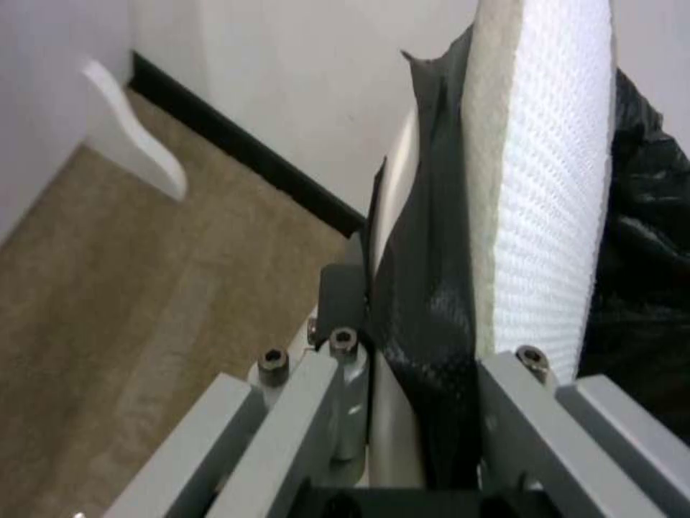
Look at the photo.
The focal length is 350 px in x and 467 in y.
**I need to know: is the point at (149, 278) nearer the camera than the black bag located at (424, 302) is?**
nope

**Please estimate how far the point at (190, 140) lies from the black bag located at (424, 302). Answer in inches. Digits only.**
21.9

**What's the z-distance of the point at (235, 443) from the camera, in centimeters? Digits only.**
7.5

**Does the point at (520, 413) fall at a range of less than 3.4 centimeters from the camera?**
nope

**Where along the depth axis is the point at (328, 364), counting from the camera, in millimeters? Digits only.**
87

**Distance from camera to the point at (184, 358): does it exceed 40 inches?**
nope

